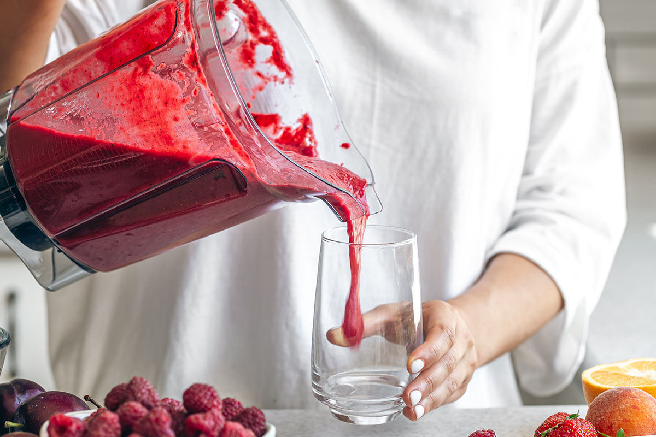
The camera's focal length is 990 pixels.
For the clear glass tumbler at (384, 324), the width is 72 mm.
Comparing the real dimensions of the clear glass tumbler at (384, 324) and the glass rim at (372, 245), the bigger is the clear glass tumbler.
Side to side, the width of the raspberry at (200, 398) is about 23 mm.
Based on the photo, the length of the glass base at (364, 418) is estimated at 46 mm.
